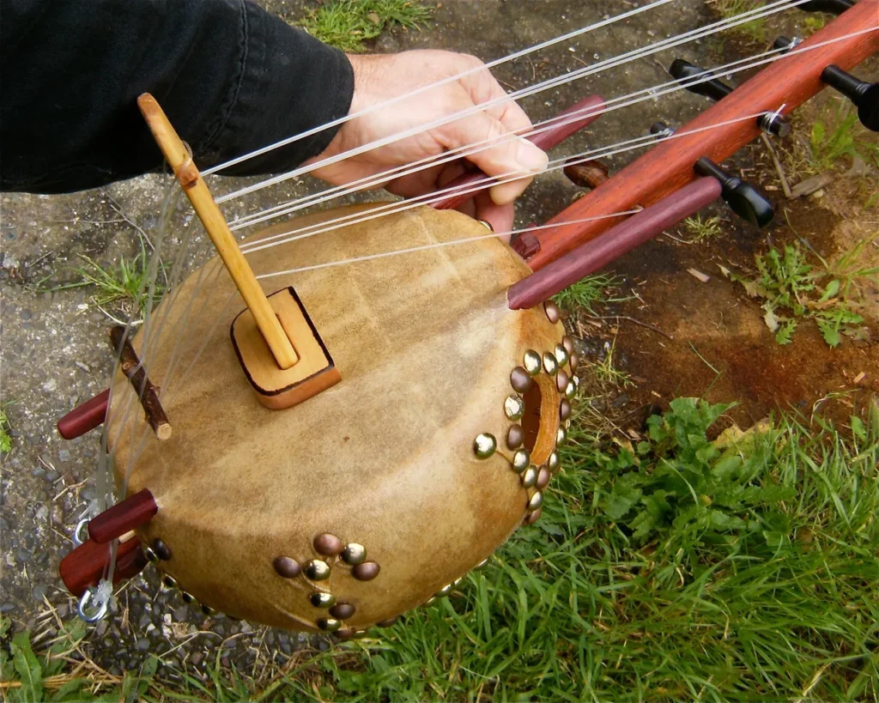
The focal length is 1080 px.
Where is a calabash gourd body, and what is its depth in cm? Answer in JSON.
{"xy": [347, 434], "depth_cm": 52.8}
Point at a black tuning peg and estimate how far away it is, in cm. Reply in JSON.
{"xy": [721, 93], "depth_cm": 70.1}
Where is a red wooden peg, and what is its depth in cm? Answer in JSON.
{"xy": [613, 244], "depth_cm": 55.9}
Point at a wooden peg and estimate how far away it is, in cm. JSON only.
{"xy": [219, 230], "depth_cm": 48.0}
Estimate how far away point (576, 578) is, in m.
0.78
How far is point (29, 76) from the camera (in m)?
0.52
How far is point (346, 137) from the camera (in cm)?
64.8
